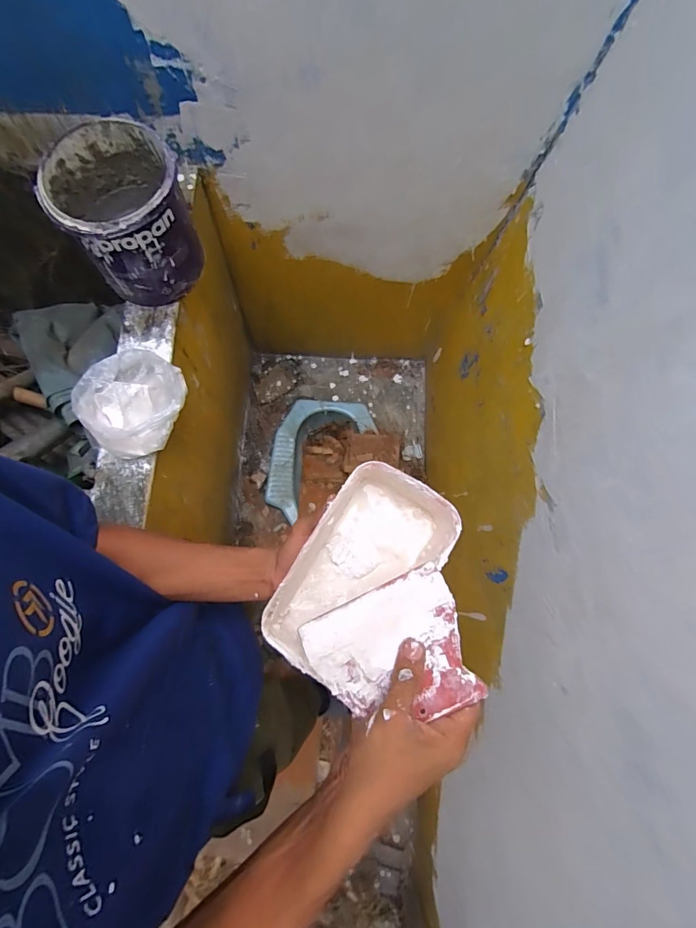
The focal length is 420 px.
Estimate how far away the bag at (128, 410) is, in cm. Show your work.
Opposite edges: (70, 400), (185, 400)
Actual size ~ 17.8 cm
Apparent size = 185 - 70 = 115 px
Distance from the camera = focal length * actual size / apparent size = 420 * 17.8 / 115 = 65.0 cm
